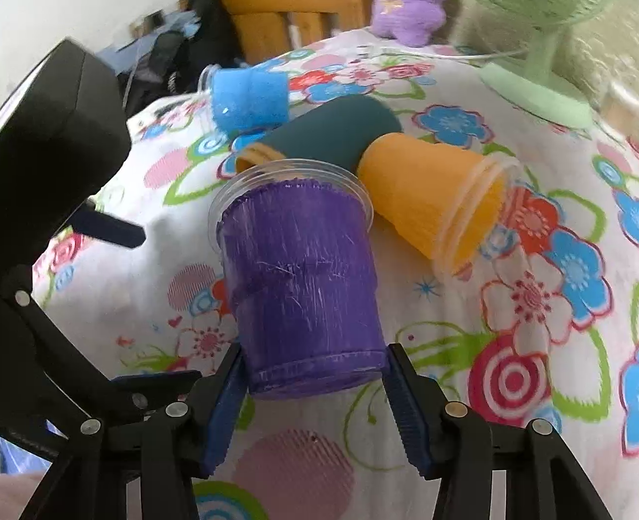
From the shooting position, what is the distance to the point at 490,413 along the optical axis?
0.123 meters

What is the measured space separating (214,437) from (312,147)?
6.00 inches

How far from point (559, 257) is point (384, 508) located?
0.191 metres

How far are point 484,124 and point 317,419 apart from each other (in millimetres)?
296

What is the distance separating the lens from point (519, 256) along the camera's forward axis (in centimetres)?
17.0

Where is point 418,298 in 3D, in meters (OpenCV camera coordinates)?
(0.056, 0.022, 0.165)

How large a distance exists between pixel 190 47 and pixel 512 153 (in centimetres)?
90.6

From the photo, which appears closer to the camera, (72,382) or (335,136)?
(72,382)

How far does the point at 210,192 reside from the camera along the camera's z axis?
0.240m

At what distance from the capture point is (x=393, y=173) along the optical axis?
6.06 inches

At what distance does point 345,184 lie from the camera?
0.117 metres

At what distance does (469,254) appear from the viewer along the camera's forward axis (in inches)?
6.31

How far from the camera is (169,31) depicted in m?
0.756

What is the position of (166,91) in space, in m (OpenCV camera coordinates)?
(-0.474, -0.532, 0.756)

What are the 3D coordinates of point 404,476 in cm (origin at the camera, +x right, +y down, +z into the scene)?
(4.1, 10.3, 11.5)

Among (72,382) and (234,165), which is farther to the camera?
(234,165)

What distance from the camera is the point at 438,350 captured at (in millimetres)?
148

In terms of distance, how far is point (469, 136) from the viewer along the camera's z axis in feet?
0.792

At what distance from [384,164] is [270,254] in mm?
96

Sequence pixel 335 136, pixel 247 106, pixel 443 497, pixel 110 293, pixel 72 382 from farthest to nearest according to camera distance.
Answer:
pixel 247 106 > pixel 110 293 > pixel 335 136 > pixel 72 382 > pixel 443 497

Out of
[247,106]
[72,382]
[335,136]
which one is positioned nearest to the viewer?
[72,382]

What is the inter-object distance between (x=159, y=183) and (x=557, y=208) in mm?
357

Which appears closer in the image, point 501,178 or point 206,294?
point 501,178
